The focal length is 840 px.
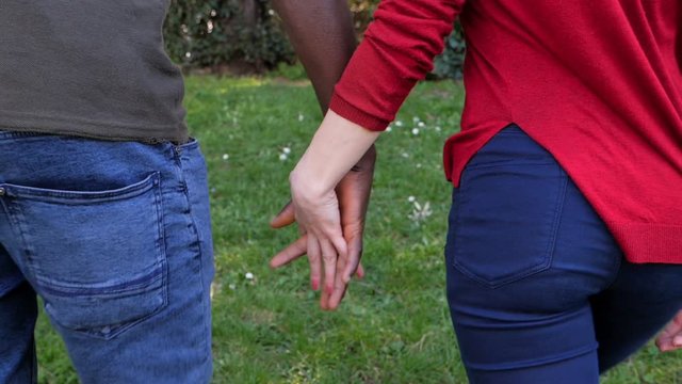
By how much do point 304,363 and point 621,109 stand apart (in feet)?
7.11

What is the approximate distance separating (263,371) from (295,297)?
595 millimetres

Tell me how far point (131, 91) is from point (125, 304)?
0.32 metres

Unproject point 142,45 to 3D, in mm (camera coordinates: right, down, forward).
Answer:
(-290, -213, 1222)

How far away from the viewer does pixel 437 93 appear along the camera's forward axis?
24.5 ft

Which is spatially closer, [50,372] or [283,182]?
[50,372]

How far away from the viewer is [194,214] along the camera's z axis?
135 cm

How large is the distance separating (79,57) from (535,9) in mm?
649

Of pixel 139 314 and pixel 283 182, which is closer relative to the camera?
pixel 139 314

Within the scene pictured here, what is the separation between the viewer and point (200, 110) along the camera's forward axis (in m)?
6.64

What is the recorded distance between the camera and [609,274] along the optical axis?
4.01 feet

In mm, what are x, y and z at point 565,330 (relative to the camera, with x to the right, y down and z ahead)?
(332, 204, 1242)

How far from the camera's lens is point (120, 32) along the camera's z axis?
120 centimetres

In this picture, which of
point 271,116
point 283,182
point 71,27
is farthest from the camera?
point 271,116

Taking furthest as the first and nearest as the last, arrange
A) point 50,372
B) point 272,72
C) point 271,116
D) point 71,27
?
1. point 272,72
2. point 271,116
3. point 50,372
4. point 71,27

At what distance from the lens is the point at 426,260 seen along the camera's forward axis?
12.8 feet

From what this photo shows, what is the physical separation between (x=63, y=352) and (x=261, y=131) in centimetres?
298

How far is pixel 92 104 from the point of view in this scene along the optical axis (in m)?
1.20

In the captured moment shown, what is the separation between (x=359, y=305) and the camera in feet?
11.6

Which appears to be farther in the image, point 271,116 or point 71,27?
point 271,116

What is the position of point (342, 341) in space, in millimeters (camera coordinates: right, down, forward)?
(6, 581, 3254)

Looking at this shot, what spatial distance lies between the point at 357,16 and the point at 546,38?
8.26 meters

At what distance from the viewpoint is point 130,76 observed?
122 cm
